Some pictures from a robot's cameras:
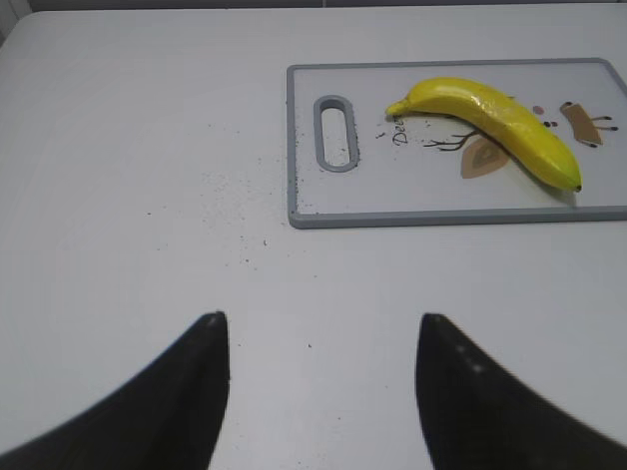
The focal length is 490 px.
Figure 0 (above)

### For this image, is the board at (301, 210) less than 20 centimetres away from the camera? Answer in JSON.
{"value": false}

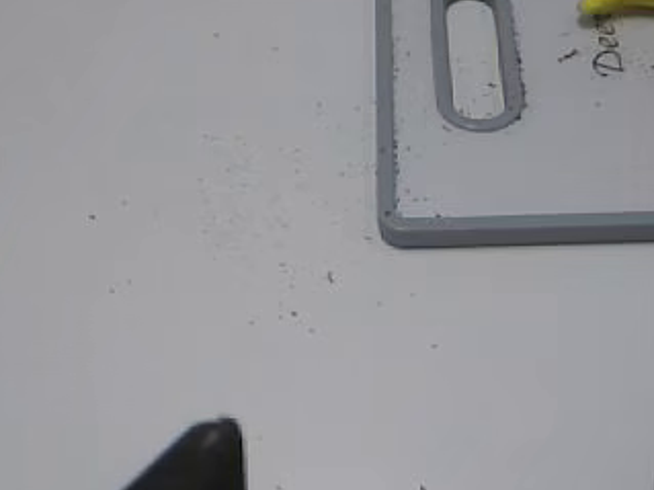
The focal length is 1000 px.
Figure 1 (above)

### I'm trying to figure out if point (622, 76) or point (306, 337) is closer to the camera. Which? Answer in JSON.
{"value": "point (306, 337)"}

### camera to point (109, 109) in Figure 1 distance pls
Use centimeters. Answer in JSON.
{"value_cm": 47.9}

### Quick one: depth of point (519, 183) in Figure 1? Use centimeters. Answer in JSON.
{"value_cm": 42.1}

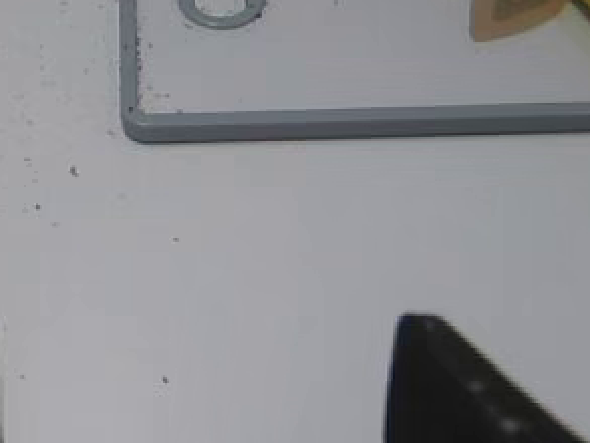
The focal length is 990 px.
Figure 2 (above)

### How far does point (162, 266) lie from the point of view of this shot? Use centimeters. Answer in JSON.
{"value_cm": 37.5}

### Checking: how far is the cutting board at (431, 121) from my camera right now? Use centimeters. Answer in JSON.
{"value_cm": 41.9}

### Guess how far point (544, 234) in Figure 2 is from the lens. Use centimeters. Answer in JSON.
{"value_cm": 39.7}

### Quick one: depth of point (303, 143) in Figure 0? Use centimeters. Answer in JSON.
{"value_cm": 47.1}

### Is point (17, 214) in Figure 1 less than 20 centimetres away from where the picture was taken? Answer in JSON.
{"value": false}

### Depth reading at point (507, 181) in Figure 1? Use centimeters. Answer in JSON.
{"value_cm": 42.3}

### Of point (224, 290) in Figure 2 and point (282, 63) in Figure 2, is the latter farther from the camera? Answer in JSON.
{"value": true}

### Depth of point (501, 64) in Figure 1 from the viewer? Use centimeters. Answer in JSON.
{"value_cm": 46.7}

